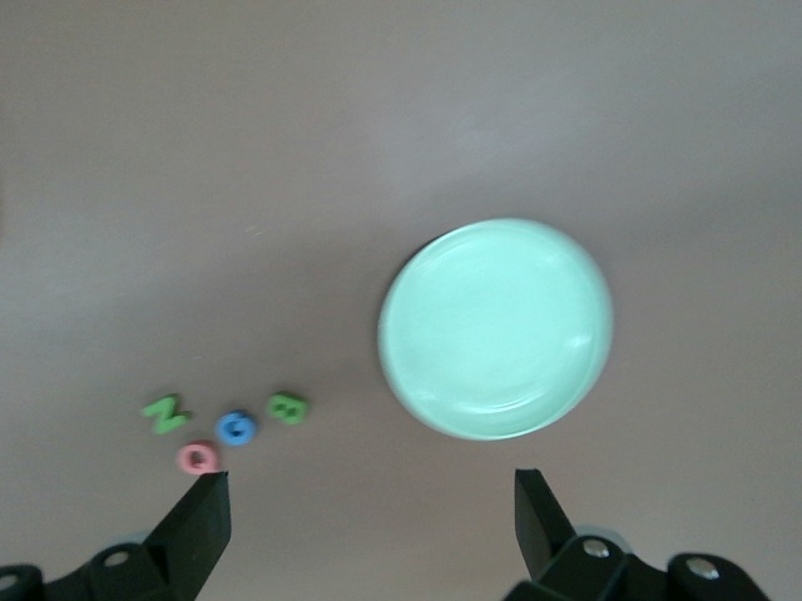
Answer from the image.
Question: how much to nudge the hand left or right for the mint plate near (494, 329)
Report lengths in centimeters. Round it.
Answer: Right by 10 centimeters.

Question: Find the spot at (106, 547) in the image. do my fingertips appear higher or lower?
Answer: Higher.

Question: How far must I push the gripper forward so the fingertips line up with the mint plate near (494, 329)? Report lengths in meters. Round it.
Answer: Approximately 0.28 meters.

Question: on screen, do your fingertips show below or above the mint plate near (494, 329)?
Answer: Below.

